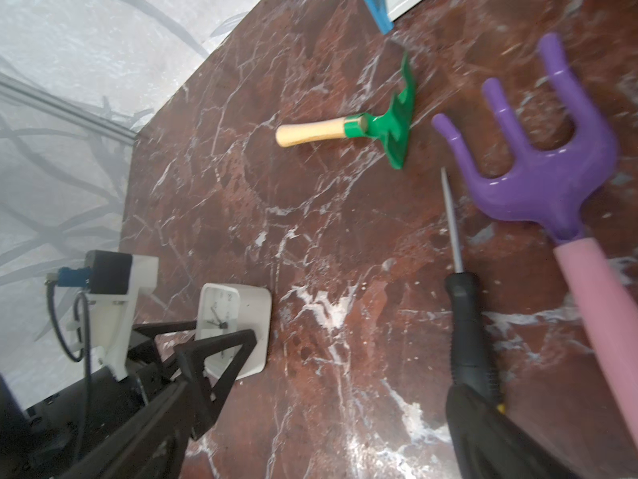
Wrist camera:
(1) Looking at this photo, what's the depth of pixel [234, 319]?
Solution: 27.7 centimetres
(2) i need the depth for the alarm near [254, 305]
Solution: 28.2 centimetres
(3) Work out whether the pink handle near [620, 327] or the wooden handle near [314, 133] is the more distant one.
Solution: the wooden handle
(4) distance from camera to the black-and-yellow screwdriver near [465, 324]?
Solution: 16.7 centimetres
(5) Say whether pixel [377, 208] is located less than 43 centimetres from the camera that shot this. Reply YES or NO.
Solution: YES
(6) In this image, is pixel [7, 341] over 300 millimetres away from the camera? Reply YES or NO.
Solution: YES
